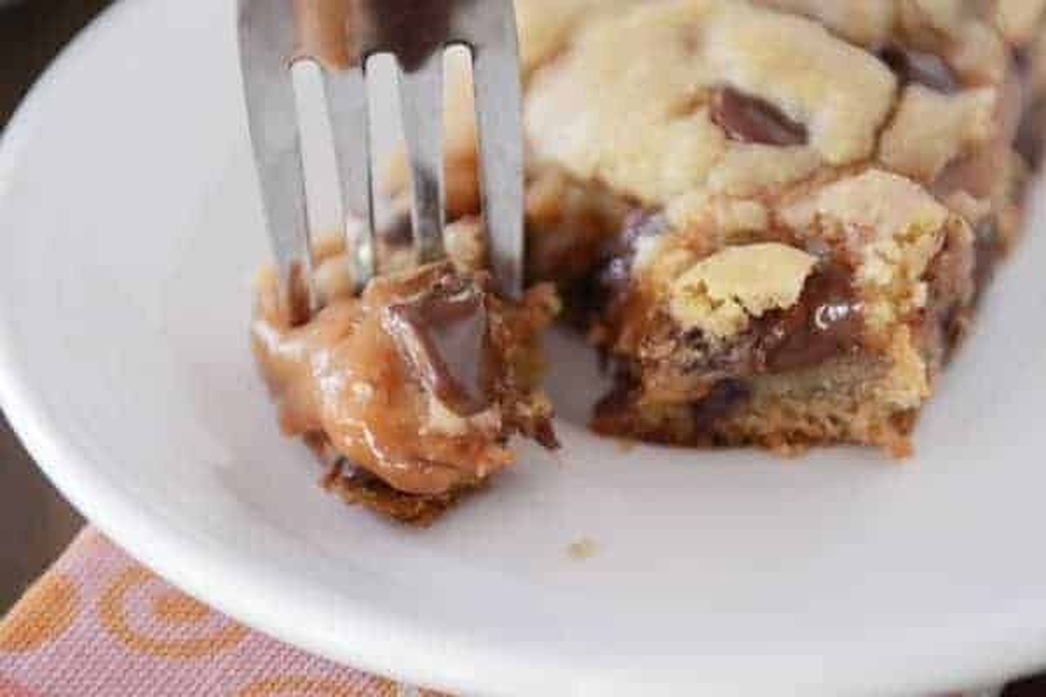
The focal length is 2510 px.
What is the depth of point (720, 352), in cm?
22.1
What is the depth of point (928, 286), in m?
0.22
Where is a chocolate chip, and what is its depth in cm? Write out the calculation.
Location: (445, 342)
Endpoints: (429, 290), (469, 415)
Size in pixels = √((469 - 429)² + (415 - 290)²) = 131 px
Real size ≈ 1.1 cm
Depth = focal length × real size / size in pixels = 2510 × 1.1 / 131 = 21.1 cm
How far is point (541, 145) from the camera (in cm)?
23.4
